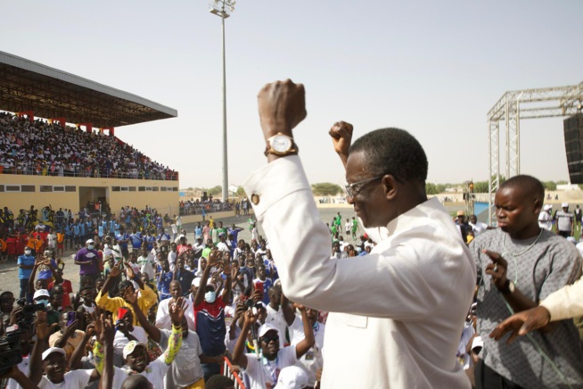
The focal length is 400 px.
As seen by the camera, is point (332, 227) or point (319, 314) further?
point (332, 227)

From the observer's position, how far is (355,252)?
961 centimetres

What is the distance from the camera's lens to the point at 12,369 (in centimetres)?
258

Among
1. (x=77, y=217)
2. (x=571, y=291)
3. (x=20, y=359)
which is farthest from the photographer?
(x=77, y=217)

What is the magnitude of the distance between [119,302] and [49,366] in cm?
234

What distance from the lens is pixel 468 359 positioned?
3982 mm

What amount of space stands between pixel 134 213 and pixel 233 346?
20.0 m

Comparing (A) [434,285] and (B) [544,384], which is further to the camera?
(B) [544,384]

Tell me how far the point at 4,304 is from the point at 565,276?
6555mm

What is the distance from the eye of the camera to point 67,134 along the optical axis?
28.8 m

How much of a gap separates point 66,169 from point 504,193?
1035 inches

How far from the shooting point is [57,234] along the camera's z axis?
16031 millimetres

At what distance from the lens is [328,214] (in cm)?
3209

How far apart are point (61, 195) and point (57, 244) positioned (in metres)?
8.10

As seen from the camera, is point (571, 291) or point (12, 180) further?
point (12, 180)

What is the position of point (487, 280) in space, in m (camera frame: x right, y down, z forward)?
(0.98, 0.43, 2.02)

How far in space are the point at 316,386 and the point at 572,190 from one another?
56703 millimetres

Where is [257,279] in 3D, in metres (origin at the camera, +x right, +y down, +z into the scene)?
(-0.70, 1.74, 8.23)

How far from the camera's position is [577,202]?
40.1 metres

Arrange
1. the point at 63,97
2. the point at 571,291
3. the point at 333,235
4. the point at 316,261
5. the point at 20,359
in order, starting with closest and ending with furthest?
the point at 316,261
the point at 571,291
the point at 20,359
the point at 333,235
the point at 63,97

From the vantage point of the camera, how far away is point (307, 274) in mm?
895

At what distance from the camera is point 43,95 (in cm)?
2655

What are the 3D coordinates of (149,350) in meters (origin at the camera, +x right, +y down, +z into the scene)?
(-1.59, 1.74, 4.50)
